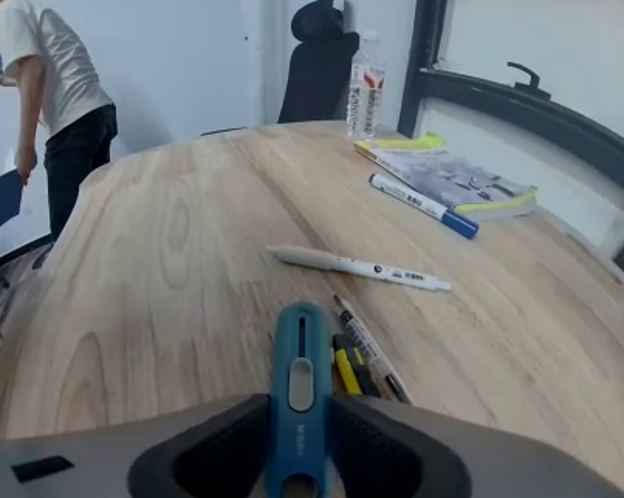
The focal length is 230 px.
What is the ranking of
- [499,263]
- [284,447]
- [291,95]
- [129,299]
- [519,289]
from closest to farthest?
1. [284,447]
2. [129,299]
3. [519,289]
4. [499,263]
5. [291,95]

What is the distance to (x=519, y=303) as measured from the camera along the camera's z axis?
159 millimetres

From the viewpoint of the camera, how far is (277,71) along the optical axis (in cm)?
116.2

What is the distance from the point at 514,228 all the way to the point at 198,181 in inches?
17.15

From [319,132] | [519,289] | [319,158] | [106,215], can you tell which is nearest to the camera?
[519,289]

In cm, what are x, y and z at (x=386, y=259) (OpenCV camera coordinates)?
(6.3, 0.8, 19.4)

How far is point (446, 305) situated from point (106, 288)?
0.903 ft

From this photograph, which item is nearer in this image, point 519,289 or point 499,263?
point 519,289

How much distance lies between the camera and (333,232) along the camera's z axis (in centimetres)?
22.0

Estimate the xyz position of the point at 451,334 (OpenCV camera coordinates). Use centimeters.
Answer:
(9.5, 5.6, 13.8)

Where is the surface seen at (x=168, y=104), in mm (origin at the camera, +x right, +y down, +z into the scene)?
(-826, -875, 1141)

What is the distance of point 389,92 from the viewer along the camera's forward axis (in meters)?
0.85

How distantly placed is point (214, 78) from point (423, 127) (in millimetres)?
1147

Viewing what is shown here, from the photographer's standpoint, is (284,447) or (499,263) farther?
(499,263)

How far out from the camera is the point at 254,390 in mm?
107

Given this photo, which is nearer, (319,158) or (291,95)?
(319,158)

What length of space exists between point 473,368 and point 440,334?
0.03 meters

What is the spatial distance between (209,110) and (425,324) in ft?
5.07

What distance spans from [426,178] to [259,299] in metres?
0.28

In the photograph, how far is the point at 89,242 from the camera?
0.671ft

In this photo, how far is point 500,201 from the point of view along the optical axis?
0.27 metres

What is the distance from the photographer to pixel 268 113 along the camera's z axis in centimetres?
126.4

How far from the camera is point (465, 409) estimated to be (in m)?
0.10
